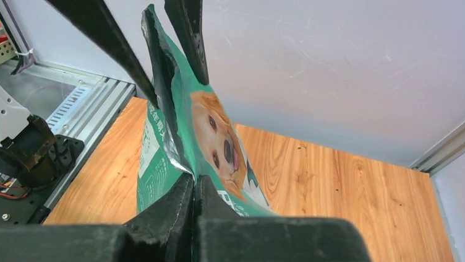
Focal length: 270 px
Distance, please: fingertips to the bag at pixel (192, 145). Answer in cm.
2.0 cm

